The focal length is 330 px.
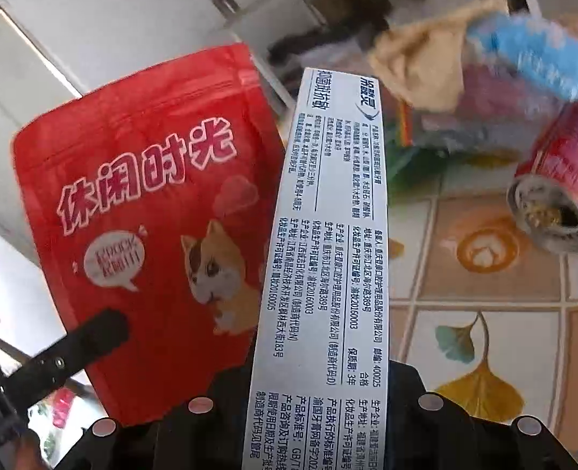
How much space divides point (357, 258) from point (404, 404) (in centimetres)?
4.3

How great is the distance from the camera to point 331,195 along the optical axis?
10.1 centimetres

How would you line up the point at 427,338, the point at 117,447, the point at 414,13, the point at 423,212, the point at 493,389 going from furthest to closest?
the point at 414,13 > the point at 423,212 > the point at 427,338 > the point at 493,389 > the point at 117,447

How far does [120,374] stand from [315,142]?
0.14 meters

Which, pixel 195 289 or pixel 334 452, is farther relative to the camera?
pixel 195 289

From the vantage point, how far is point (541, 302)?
150 millimetres

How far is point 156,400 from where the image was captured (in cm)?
14.1

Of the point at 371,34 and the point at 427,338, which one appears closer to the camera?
the point at 427,338

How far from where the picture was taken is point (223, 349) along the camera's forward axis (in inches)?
5.84

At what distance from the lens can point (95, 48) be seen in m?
1.38

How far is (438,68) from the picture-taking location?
7.63 inches

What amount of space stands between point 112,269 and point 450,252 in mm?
211

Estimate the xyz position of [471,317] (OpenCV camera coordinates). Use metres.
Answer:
(0.110, 0.049, 0.175)

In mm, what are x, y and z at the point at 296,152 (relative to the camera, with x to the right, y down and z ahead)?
(2, -27, 108)

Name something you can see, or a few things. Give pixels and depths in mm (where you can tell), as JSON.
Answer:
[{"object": "tiled ginkgo-leaf cloth", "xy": [498, 338], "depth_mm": 156}, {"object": "blue plastic wrapper", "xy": [563, 63]}, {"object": "long white-and-blue cardboard toothpaste box", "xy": [321, 316], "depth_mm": 84}, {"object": "crumpled tan paper bag", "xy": [428, 63], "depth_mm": 203}]

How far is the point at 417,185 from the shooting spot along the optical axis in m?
0.28

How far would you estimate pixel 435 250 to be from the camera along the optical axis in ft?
0.74

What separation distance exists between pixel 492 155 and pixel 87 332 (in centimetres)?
31.4
